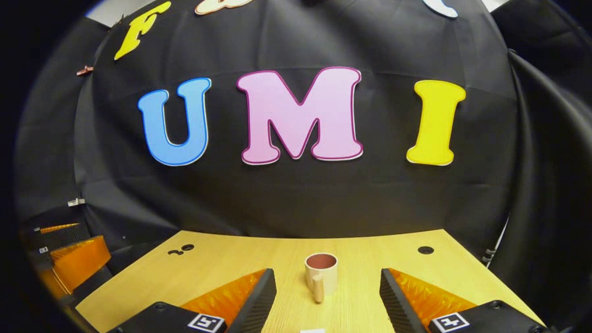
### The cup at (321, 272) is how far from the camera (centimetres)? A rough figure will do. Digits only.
41

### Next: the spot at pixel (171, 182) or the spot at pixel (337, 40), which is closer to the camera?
spot at pixel (337, 40)

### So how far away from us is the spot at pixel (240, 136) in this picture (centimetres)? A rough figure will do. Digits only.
62

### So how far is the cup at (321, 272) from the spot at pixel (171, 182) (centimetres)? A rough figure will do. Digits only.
64

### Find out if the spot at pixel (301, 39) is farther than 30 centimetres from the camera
Yes.

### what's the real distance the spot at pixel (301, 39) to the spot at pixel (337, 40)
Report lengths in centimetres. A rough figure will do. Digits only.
11

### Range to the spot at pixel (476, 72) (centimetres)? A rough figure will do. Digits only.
46

